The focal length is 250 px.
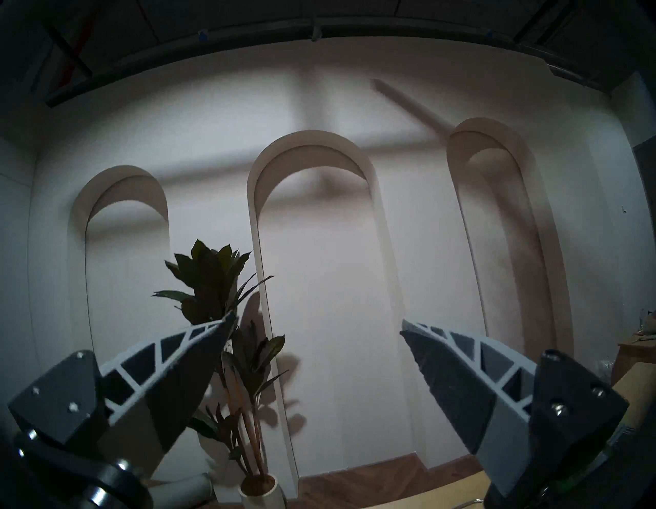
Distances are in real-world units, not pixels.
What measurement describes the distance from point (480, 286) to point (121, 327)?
246.7 centimetres

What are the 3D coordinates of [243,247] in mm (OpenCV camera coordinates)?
(-443, -30, 1412)

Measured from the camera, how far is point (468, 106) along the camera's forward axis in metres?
1.639

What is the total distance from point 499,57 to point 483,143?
90.0 cm

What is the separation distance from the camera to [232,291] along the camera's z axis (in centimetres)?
132.5

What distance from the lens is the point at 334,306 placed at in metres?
1.586

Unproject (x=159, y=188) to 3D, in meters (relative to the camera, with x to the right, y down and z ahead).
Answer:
(-1.120, -0.446, 1.620)

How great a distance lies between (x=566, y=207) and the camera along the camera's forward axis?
5.172ft

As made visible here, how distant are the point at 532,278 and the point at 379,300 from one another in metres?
1.236

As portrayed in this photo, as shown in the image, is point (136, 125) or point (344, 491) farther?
point (136, 125)

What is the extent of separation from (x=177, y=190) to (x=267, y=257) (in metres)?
0.678

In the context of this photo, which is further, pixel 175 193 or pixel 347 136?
pixel 347 136

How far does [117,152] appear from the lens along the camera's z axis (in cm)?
145.2

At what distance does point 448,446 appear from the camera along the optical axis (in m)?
1.311

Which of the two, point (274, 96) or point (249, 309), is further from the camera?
point (274, 96)

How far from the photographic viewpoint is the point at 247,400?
1.249 meters

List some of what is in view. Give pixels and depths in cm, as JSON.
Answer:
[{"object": "plant", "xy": [219, 284], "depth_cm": 114.0}]

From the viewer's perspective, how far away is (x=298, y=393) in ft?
4.941
